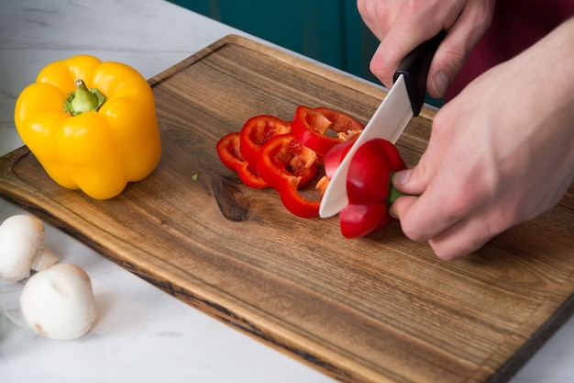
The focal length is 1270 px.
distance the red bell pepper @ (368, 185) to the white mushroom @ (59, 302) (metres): 0.209
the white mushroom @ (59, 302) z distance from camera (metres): 0.779
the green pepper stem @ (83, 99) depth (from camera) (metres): 0.863
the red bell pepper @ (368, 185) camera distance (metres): 0.815
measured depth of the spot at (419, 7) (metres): 0.858
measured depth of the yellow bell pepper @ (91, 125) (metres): 0.852
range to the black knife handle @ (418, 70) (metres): 0.835
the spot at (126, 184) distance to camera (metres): 0.905
